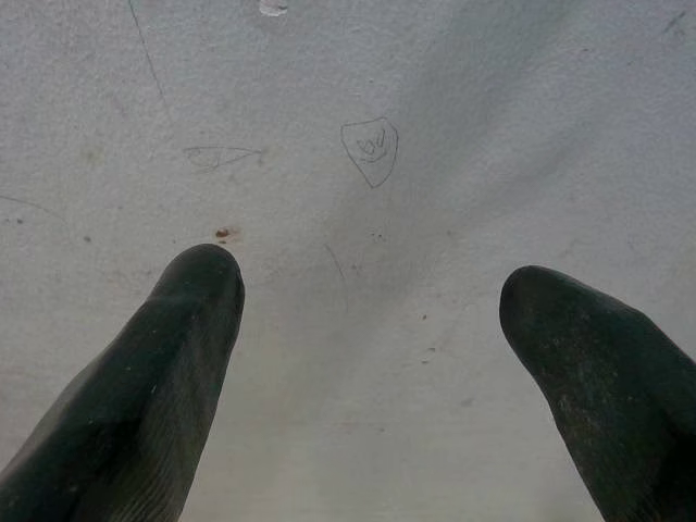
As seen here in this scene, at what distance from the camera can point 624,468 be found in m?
0.065

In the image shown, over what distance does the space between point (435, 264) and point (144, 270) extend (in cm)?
19.0

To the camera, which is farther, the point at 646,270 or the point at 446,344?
the point at 446,344

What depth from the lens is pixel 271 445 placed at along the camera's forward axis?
1.448 feet

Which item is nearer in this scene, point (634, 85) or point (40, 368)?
point (634, 85)

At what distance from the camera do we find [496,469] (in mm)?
467

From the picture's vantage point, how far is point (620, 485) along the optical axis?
66 mm

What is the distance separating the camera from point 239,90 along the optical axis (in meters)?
0.215

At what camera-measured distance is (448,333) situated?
329 mm

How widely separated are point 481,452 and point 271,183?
0.353 m

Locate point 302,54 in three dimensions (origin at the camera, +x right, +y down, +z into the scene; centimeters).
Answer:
(-2.3, -9.6, 20.5)

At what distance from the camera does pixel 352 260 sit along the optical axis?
285mm

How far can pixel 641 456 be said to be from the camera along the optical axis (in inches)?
2.44

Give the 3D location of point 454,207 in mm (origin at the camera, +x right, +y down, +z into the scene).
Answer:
(60, -32, 259)

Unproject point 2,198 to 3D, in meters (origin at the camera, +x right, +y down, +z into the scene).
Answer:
(-0.203, -0.036, 0.255)

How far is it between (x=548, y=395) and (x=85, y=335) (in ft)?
1.131

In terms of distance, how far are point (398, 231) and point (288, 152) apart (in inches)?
3.20

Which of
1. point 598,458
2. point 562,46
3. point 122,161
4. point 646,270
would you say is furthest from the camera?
point 646,270

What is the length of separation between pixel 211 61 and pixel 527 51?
5.83 inches

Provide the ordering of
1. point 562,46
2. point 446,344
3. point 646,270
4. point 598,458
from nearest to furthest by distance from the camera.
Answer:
point 598,458, point 562,46, point 646,270, point 446,344

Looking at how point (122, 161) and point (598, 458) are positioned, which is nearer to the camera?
point (598, 458)

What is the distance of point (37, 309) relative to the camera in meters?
0.316

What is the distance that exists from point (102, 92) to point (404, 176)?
158 mm
